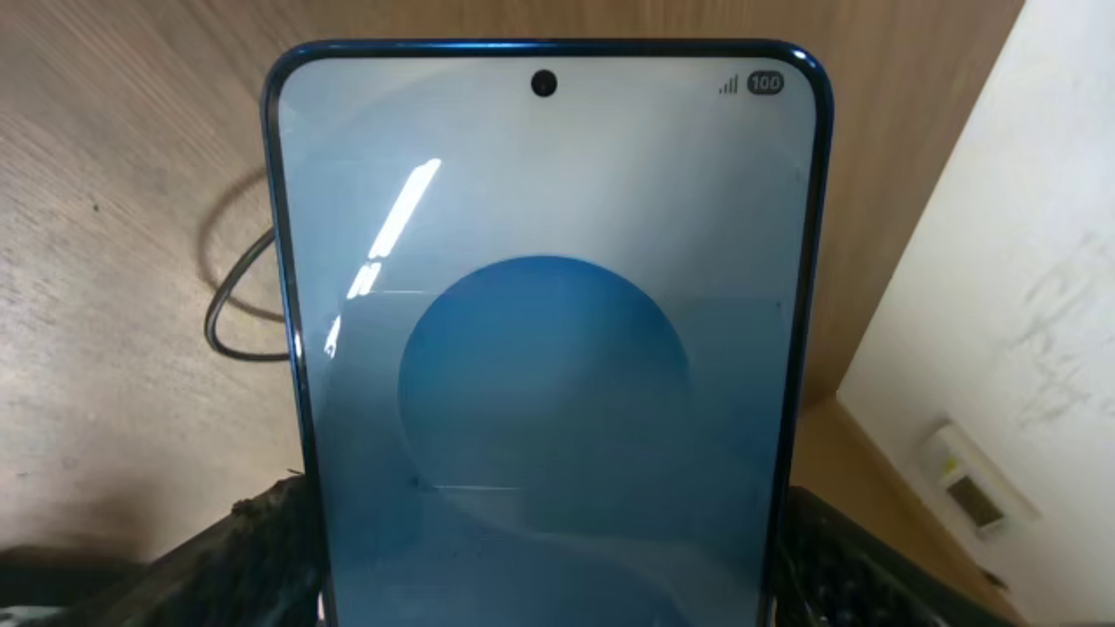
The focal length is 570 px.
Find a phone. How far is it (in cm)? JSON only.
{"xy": [547, 194], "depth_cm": 7.8}
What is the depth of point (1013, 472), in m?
0.592
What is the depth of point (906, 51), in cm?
34.2
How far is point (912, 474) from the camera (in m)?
0.804
